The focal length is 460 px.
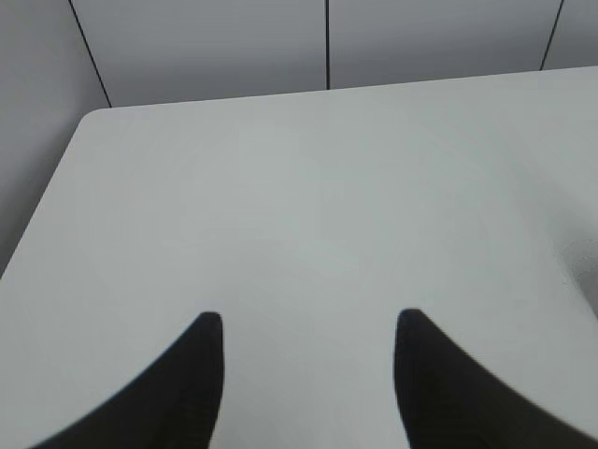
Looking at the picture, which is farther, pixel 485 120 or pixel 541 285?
pixel 485 120

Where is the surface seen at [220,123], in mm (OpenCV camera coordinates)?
(-114, -125, 666)

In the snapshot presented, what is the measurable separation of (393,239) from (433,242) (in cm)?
4.1

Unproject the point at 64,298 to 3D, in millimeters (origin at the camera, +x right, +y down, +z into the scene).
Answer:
(-226, 86, 448)

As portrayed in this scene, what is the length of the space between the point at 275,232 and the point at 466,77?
19.25 inches

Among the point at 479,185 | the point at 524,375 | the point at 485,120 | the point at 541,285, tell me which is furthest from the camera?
the point at 485,120

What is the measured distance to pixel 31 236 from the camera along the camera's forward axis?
0.514 m

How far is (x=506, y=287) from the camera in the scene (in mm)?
444

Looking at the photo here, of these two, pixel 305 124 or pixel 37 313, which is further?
pixel 305 124

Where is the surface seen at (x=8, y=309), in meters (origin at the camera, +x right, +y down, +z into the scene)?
(-0.277, 0.095, 0.442)

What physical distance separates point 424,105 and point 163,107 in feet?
1.296

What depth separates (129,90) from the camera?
0.762m

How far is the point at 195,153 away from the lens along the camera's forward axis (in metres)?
0.614

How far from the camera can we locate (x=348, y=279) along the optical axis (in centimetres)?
45.4

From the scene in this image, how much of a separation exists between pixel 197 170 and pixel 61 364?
0.273m

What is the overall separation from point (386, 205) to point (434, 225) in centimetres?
5.8

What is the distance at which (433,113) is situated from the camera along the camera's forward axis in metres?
0.667

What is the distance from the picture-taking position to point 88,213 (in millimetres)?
536

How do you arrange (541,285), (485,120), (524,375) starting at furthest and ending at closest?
(485,120) > (541,285) > (524,375)

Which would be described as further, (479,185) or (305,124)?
(305,124)

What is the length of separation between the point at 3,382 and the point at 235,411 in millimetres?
200

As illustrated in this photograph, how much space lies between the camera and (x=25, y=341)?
414mm

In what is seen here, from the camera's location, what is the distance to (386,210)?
0.525 meters
